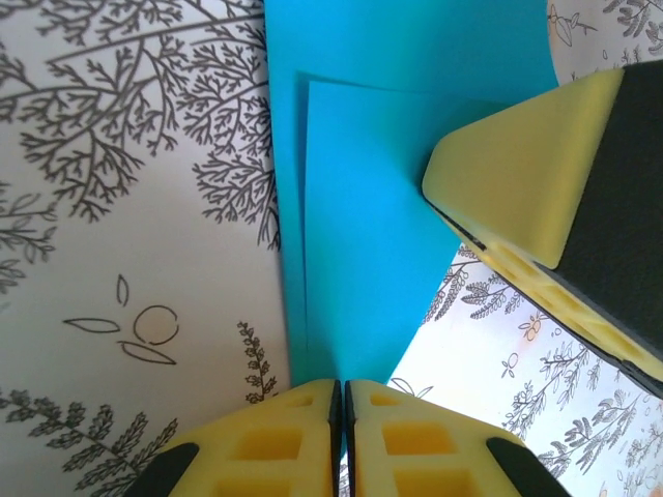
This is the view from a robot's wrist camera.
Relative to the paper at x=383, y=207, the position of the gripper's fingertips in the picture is lower.
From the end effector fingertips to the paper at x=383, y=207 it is 1.8 in.
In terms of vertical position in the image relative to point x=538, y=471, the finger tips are further up.
